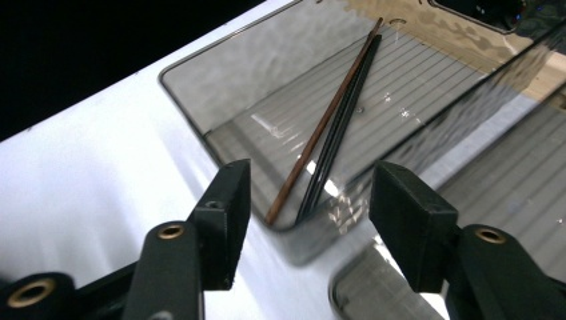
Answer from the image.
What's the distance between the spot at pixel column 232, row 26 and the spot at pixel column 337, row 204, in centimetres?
30.7 centimetres
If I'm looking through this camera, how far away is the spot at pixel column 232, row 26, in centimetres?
36.6 centimetres
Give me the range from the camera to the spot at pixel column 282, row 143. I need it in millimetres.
251 millimetres
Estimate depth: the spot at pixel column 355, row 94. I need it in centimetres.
26.5 centimetres
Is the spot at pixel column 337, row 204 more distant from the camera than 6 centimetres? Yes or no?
Yes
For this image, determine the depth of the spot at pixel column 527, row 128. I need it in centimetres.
22.1 centimetres
